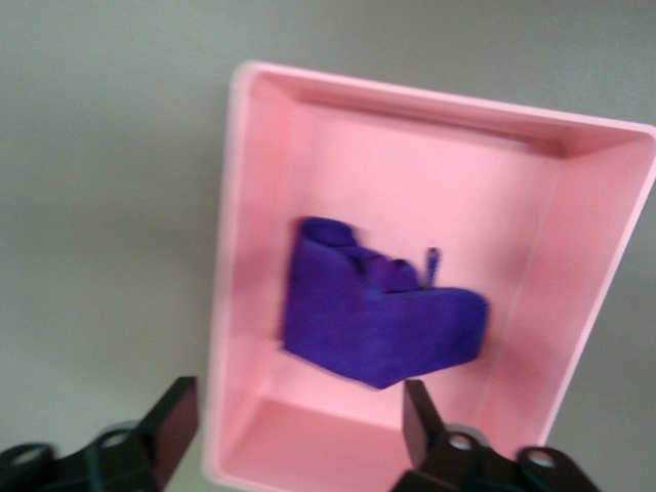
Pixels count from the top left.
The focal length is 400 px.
Would the hand remain short of the purple cloth at column 363, row 320 following a 0.3 meters forward move along its axis?
Options: Yes | No

No

How much reach is still needed along the approach axis to get level with the pink bin at column 527, row 195?
Options: 0.320 meters | 0.168 meters

0.168 meters

For alignment with the pink bin at column 527, row 195, would you move the gripper left or right?
Options: right | left

right

Do the fingers need to come up or go down in the wrist cam's view to aim at the pink bin at column 527, row 195?
Options: up | down

up

Which way should the end effector shift to line up with the purple cloth at column 363, row 320, left or right?
Options: right | left

right

